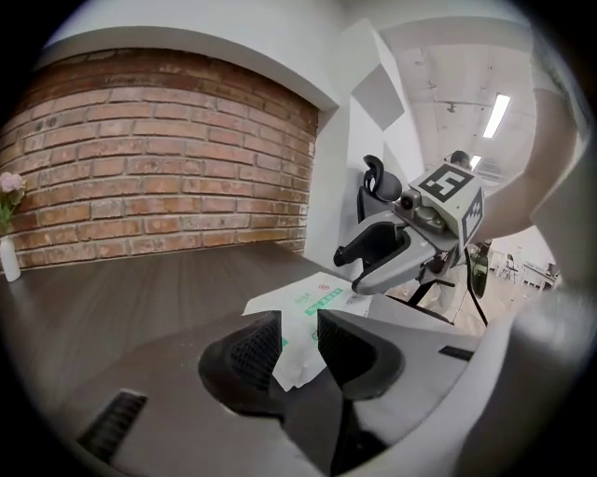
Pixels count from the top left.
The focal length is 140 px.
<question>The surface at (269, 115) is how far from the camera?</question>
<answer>approx. 45.7 cm</answer>
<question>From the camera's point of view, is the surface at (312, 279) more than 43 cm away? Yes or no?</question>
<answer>no</answer>
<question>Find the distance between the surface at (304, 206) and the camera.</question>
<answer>approx. 70.3 cm</answer>
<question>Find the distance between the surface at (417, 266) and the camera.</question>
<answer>approx. 11.9 cm</answer>
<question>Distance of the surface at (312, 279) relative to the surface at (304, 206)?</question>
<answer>approx. 52.0 cm</answer>
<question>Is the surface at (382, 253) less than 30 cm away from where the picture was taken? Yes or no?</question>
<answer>yes</answer>
